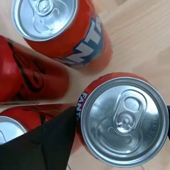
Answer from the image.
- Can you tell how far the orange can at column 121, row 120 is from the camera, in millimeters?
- 87 mm
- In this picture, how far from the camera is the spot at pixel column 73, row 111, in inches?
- 3.9 in
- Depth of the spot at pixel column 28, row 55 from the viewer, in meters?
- 0.151 m
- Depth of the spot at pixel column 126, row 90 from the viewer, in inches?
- 3.5 in
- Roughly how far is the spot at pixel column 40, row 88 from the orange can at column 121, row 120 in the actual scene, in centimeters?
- 10.6 cm
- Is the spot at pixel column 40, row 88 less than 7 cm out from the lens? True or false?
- false
